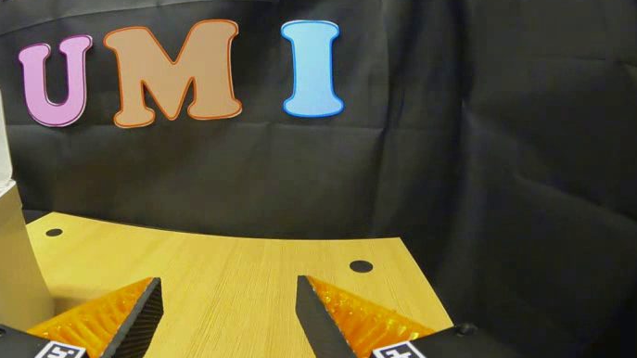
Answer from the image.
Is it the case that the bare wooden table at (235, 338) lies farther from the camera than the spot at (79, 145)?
no
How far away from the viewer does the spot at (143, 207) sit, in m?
Looks like 0.744 m.
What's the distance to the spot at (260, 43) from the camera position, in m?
Roughly 0.703 m from the viewpoint.
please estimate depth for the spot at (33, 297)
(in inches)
Maybe 10.3 in.
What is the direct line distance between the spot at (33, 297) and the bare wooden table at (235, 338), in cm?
Somewhere around 32.6 cm.
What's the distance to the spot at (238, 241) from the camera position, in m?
It's roughly 0.732 m from the lens.
